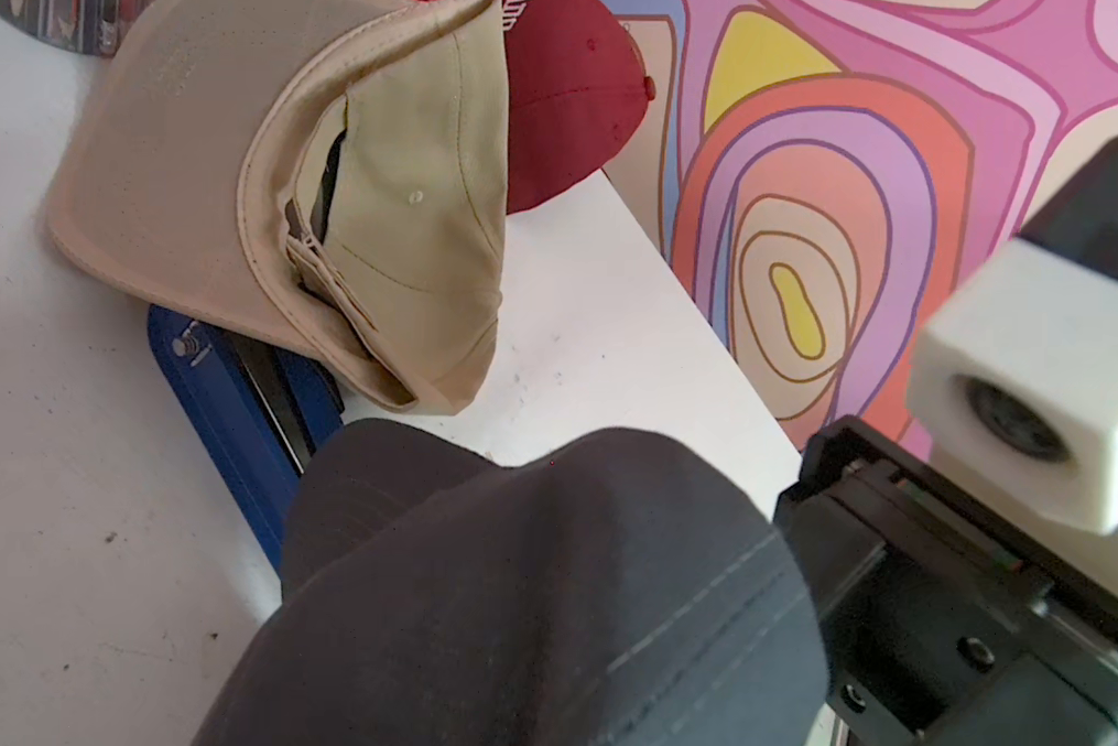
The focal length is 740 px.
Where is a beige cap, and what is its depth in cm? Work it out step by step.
Position in the image: (280, 180)
Edge pixels: (62, 163), (503, 205)
Apparent span = sqrt((503 - 62)**2 + (205 - 163)**2) = 443 px
True span ~ 21.9 cm
Distance = focal length * true span / apparent span = 740 * 21.9 / 443 = 36.6 cm
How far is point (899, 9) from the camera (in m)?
0.553
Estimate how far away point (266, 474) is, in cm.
31.1
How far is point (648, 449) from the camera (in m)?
0.123
